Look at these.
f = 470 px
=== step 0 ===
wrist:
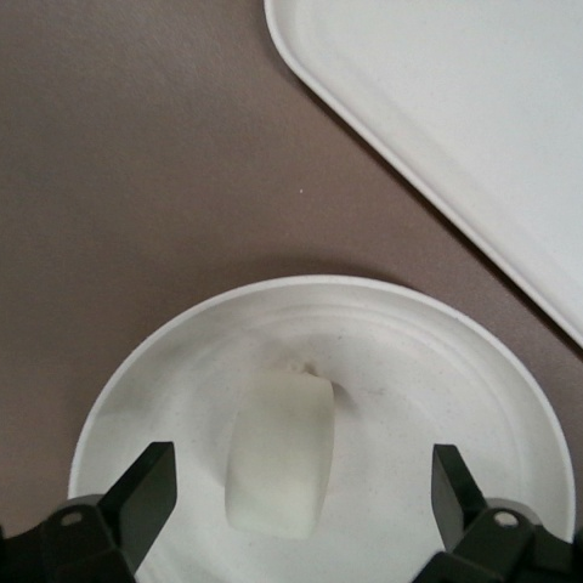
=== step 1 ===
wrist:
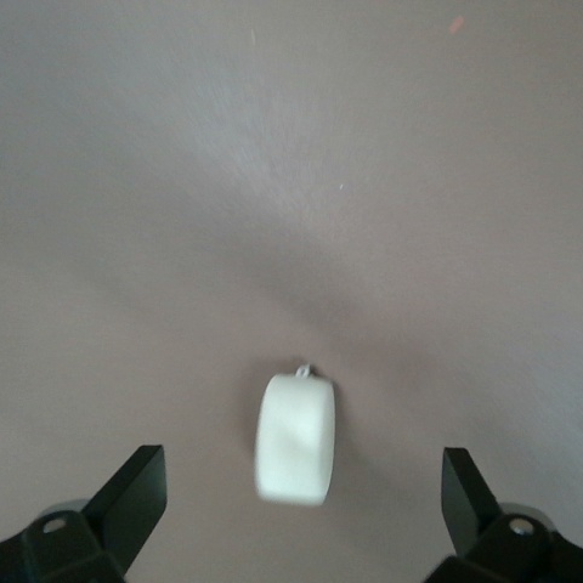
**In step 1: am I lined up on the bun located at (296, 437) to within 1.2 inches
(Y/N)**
Y.

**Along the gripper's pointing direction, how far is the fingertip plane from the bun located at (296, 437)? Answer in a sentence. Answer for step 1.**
Depth-wise, along the approach, the bun located at (296, 437) lies in front of the fingers by 2.5 inches.

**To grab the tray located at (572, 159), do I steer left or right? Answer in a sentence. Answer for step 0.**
The lateral correction needed for the tray located at (572, 159) is to the right.

